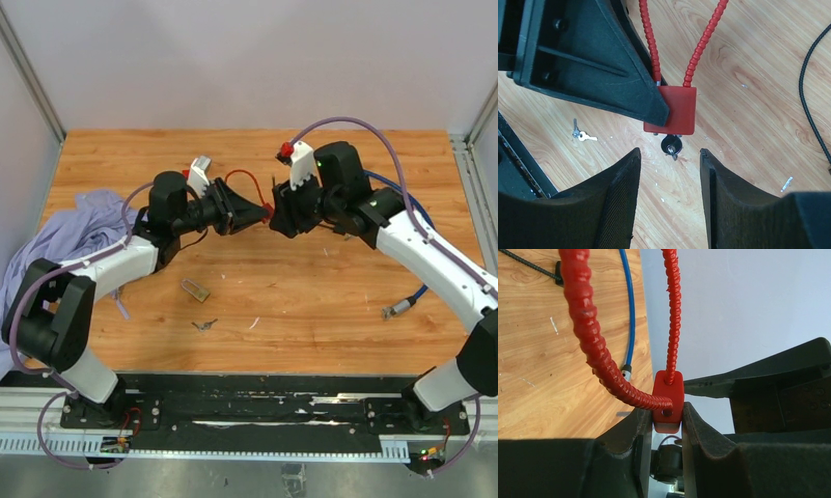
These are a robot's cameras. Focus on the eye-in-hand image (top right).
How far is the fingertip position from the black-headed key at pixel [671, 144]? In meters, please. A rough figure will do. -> approximately 0.01 m
